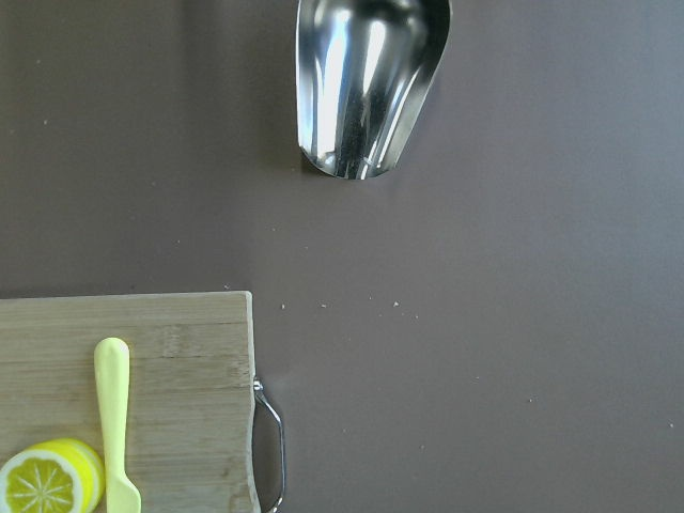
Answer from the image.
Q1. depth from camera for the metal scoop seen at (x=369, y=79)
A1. 33.1 cm.

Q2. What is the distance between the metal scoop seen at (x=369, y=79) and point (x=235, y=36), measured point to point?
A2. 10.3 cm.

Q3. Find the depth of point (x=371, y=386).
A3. 36.0 cm.

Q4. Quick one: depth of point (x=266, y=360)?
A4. 35.6 cm.

